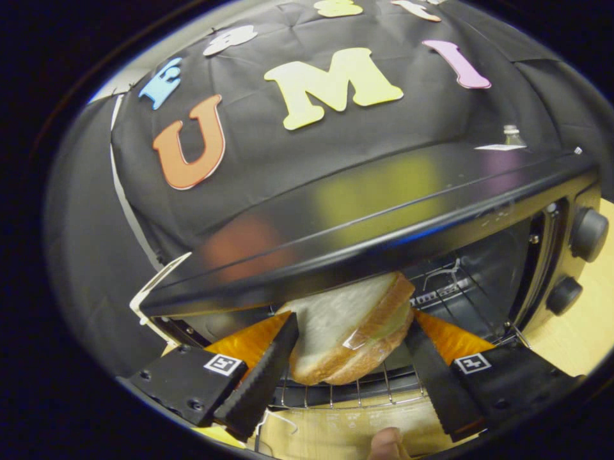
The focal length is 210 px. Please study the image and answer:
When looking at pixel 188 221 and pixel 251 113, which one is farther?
pixel 188 221

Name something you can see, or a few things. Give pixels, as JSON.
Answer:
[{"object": "wire rack", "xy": [359, 391]}, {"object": "white-bread sandwich", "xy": [352, 329]}, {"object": "black toaster oven", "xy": [384, 217]}]

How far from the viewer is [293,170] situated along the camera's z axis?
504mm

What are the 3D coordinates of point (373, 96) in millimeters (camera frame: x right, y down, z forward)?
(146, -403, 415)

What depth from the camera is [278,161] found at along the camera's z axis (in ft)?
1.654

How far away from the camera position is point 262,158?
508 mm

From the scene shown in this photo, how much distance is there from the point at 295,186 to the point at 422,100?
1.434ft

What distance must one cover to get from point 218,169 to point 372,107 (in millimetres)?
450

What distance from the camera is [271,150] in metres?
0.499

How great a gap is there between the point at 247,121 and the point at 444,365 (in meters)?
0.636

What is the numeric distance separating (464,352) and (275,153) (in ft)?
1.802

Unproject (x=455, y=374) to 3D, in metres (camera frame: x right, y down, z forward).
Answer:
(0.055, 0.068, 0.048)

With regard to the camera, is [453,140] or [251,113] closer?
[453,140]

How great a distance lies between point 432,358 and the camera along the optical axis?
0.066 metres

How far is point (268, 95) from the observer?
46.0 cm

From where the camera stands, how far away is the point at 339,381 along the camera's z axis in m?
0.102

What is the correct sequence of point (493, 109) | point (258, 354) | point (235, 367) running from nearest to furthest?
point (235, 367) → point (258, 354) → point (493, 109)

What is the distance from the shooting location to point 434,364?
0.200 ft
